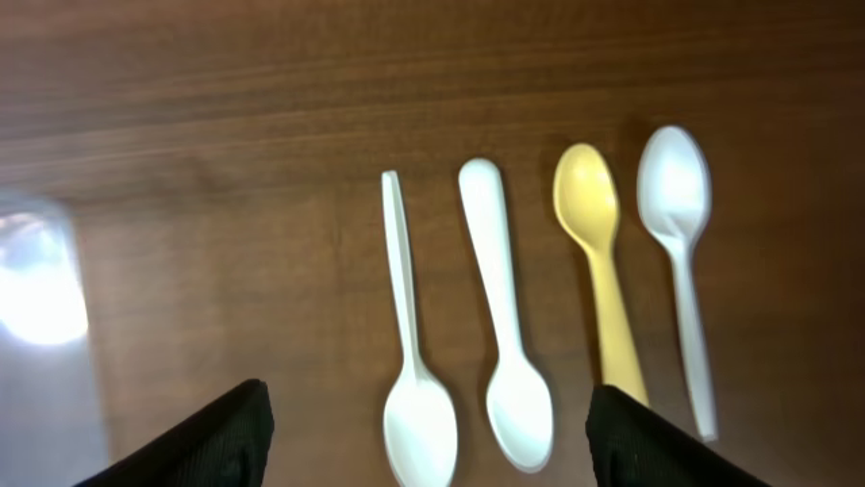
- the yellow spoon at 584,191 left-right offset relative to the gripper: Right 8.0 cm.
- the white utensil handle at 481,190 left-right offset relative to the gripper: Right 2.7 cm.
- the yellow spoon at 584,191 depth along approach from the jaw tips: 14.8 cm.
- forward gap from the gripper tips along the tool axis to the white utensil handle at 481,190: 15.3 cm.
